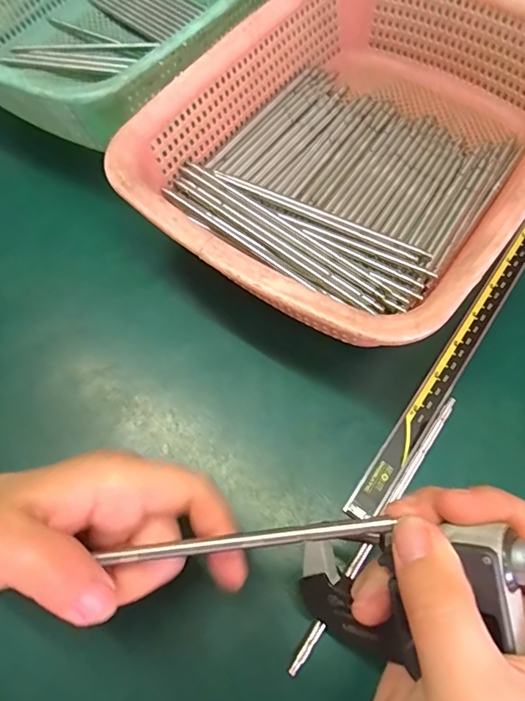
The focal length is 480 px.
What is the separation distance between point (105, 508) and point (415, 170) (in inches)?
11.47

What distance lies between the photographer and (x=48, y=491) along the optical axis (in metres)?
0.188

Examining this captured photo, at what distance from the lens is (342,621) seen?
0.205 m

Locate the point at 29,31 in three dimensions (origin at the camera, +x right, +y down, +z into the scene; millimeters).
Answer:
(-204, -281, 431)

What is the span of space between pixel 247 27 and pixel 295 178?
4.09 inches

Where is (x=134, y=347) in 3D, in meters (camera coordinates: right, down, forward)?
(-0.082, -0.002, 0.315)

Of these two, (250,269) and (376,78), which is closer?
(250,269)

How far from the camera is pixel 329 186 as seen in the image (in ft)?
1.109

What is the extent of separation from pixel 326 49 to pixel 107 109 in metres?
0.188

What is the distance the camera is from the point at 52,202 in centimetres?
36.8

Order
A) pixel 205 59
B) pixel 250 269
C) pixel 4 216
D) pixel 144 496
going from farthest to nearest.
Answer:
1. pixel 4 216
2. pixel 205 59
3. pixel 250 269
4. pixel 144 496

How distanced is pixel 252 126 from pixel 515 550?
323 mm

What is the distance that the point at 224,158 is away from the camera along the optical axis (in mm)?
348

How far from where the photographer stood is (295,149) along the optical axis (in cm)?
35.1

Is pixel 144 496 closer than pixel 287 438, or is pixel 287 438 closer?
pixel 144 496

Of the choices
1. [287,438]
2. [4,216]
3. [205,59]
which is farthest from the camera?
[4,216]

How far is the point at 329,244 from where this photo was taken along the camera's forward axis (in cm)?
29.9

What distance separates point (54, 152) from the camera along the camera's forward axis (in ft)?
1.266

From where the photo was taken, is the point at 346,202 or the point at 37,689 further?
the point at 346,202

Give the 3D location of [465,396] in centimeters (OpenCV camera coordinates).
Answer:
(12.0, 2.7, 27.6)

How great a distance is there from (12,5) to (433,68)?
0.365m

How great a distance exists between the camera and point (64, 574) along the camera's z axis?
6.82 inches
